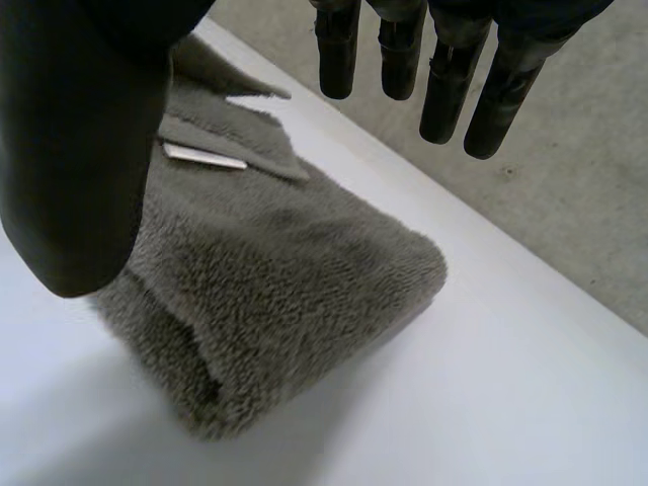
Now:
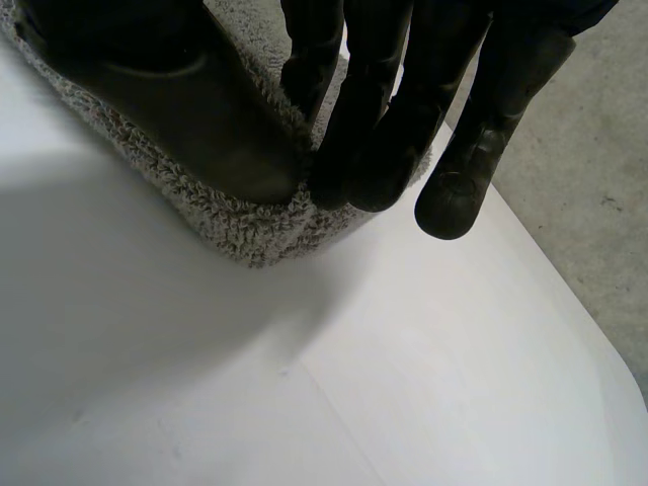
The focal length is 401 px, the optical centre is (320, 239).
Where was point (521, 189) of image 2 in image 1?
[560, 249]
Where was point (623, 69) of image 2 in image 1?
[619, 120]
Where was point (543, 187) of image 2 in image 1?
[582, 242]
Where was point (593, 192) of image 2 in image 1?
[636, 236]
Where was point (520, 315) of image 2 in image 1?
[604, 396]
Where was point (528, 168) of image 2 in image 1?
[559, 228]
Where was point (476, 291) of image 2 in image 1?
[547, 385]
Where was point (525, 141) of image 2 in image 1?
[548, 203]
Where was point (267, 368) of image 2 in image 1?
out of view
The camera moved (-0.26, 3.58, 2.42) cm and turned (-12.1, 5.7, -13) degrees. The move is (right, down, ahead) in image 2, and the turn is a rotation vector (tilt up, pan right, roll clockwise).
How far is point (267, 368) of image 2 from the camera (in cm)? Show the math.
Match in image 1: out of view, so can't triangulate
Depth by eye ≈ 13.4 cm
